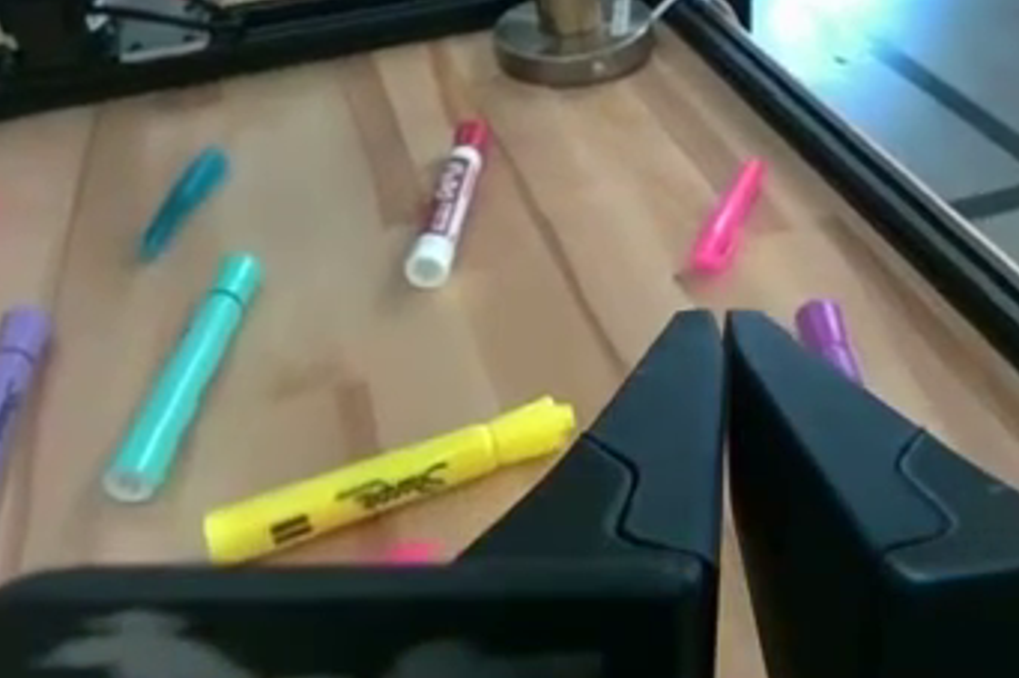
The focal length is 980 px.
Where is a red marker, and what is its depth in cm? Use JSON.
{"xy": [431, 258], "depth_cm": 41.1}
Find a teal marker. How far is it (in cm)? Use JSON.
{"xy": [147, 455], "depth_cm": 32.7}
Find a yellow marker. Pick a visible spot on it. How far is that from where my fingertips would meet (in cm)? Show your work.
Where the fingertips would meet: pixel (737, 361), depth: about 10.9 cm
Yellow marker: pixel (300, 512), depth: about 30.3 cm
Ahead = object depth - fingertip depth = 30.3 - 10.9 = 19.4 cm
Right of the fingertips: about -11.8 cm
Down from the fingertips: about 8.1 cm
Total distance = sqrt(ahead^2 + right^2 + down^2) = sqrt(19.4^2 + (-11.8)^2 + 8.1^2) = 24.1 cm
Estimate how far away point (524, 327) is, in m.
0.394
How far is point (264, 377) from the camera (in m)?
0.376
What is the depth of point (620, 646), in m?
0.035
